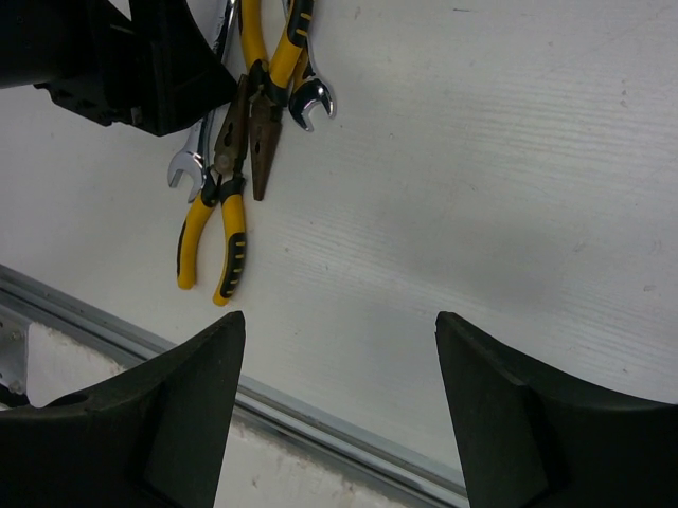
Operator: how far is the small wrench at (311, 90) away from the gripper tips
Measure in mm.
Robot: 177 mm.
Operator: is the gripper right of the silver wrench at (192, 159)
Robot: Yes.
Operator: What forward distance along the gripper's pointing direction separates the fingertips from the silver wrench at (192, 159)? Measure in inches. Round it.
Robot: 7 in.
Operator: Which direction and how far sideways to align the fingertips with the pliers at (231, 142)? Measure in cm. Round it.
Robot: Left 8 cm.
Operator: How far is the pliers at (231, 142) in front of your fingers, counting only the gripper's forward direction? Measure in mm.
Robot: 177 mm.
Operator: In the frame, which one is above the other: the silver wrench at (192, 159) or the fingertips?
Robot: The silver wrench at (192, 159).
